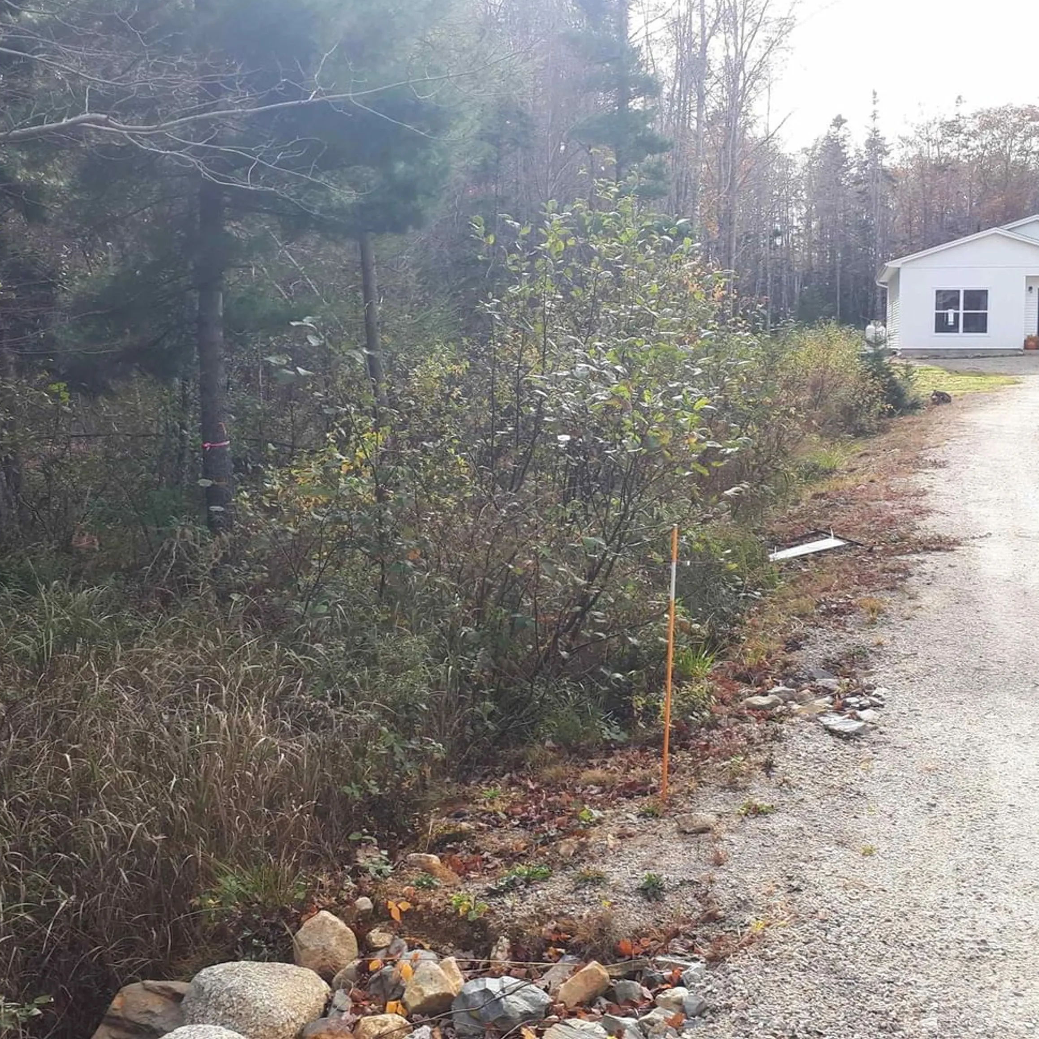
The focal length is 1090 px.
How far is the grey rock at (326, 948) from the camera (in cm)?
390.6
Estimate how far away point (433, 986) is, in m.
3.631
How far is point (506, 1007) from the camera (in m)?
3.543
